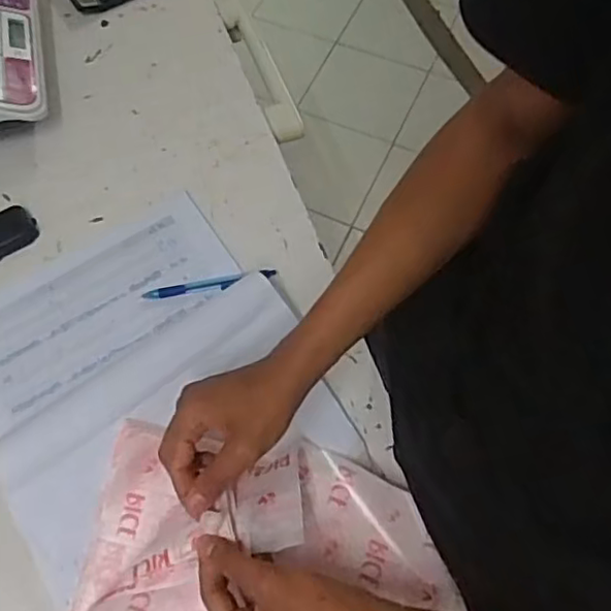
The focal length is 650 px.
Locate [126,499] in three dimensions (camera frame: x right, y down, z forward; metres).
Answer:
(-0.161, 0.163, 0.581)

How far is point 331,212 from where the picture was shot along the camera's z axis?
1693 mm

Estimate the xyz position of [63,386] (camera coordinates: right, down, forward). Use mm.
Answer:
(-243, 75, 633)

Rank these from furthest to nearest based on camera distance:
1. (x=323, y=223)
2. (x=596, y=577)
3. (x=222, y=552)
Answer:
(x=323, y=223), (x=222, y=552), (x=596, y=577)

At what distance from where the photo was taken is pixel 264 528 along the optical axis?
21.12 inches

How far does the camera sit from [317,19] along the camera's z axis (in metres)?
1.996

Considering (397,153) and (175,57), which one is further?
(397,153)

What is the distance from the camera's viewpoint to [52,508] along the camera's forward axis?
1.878 feet

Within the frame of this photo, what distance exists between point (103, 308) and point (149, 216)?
4.77 inches

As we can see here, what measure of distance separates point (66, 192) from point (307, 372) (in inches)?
15.61

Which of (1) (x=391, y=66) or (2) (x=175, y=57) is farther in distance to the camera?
(1) (x=391, y=66)

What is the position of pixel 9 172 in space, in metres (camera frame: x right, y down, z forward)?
(-0.359, -0.162, 0.730)

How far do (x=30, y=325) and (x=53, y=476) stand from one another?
16.6 centimetres

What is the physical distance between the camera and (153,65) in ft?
2.690

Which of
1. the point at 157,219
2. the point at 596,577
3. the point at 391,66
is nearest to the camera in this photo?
the point at 596,577

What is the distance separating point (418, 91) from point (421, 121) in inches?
4.61

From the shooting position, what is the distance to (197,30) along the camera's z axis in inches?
33.71

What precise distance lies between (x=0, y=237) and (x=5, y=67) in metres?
0.220

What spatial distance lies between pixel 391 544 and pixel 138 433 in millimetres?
234

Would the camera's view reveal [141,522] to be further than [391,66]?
No

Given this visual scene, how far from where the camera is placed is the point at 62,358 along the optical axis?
2.115ft

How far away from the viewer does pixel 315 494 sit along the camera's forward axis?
1.993ft

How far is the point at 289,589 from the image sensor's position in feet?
1.596
